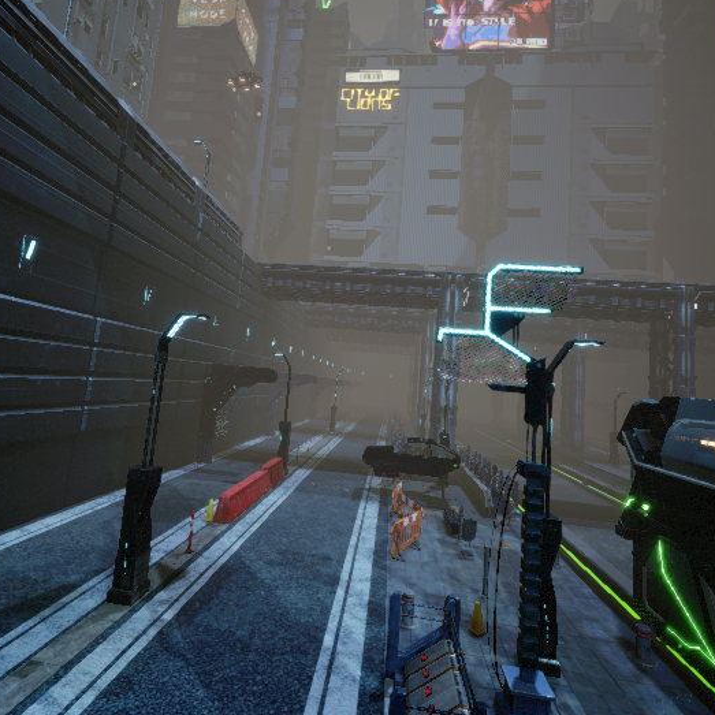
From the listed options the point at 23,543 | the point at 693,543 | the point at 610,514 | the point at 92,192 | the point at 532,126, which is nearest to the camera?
the point at 693,543

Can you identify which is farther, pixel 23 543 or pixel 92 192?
pixel 92 192

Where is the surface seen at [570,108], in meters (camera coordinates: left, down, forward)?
(-33.56, -39.57, 68.81)

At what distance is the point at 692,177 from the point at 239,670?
8552cm

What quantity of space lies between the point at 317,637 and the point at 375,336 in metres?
51.3

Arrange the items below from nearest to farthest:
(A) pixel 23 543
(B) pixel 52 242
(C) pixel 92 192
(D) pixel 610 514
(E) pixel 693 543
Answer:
(E) pixel 693 543
(A) pixel 23 543
(B) pixel 52 242
(C) pixel 92 192
(D) pixel 610 514

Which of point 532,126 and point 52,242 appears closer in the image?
point 52,242

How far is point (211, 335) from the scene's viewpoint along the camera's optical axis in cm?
2267

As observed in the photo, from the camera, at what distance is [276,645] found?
303 inches

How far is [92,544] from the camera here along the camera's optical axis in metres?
10.9

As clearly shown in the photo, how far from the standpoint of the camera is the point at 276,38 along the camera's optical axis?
65510mm

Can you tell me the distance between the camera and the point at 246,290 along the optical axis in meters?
26.9

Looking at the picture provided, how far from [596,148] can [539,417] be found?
77981mm

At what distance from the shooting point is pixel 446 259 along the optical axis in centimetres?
6889

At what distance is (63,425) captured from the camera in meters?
12.5

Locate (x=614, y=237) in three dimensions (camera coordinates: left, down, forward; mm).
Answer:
(-38537, -18390, 67121)

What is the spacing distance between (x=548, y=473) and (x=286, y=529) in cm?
913

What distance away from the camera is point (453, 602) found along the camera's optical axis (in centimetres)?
715

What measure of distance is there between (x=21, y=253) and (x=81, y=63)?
21.0 ft

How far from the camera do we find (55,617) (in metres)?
7.73

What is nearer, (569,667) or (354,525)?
(569,667)

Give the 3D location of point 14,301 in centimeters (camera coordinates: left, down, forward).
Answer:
(852, -141, 1033)

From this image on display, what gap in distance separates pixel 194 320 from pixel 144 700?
16651 mm
